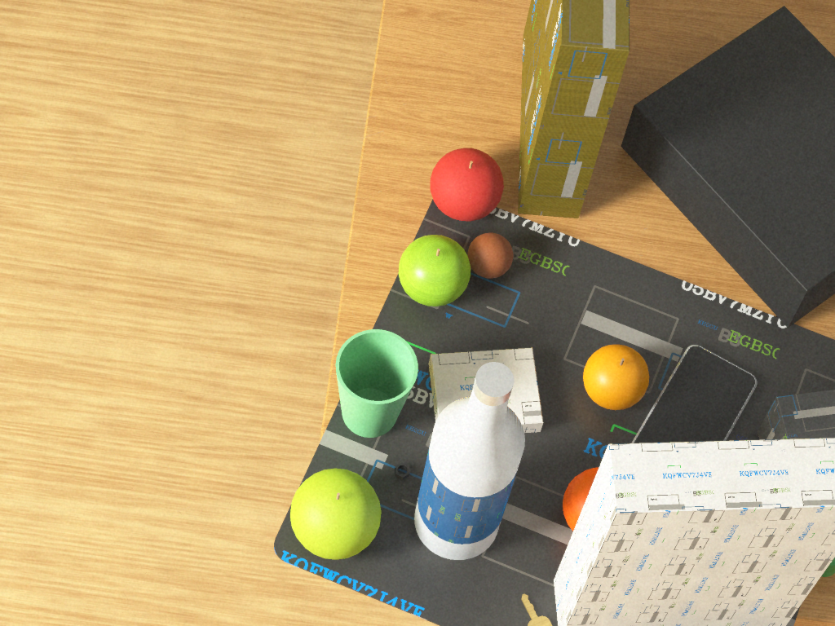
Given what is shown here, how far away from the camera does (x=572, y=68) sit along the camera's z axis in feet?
6.359

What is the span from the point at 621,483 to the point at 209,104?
5.033 ft

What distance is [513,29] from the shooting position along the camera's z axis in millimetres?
2264

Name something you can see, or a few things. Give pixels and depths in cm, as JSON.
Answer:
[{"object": "bottle", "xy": [470, 468], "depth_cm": 183.4}]

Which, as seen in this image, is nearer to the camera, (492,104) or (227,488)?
(492,104)

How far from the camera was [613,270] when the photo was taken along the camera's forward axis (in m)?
2.151

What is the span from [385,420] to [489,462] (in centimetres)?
20.2

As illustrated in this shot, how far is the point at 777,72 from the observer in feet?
7.126

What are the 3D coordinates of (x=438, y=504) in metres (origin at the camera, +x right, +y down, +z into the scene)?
(0.018, 0.162, 1.918)

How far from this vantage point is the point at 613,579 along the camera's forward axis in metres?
1.842

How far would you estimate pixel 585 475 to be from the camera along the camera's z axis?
199.7 centimetres

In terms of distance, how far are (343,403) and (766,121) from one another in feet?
1.619

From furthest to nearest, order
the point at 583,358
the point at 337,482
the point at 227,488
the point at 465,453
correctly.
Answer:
the point at 227,488 → the point at 583,358 → the point at 337,482 → the point at 465,453

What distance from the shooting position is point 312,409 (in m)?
2.936

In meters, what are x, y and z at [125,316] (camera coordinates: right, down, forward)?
(-0.382, 0.005, 2.973)

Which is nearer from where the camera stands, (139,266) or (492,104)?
(492,104)

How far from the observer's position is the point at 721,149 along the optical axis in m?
2.128

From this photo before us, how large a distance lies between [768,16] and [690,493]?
25.79 inches
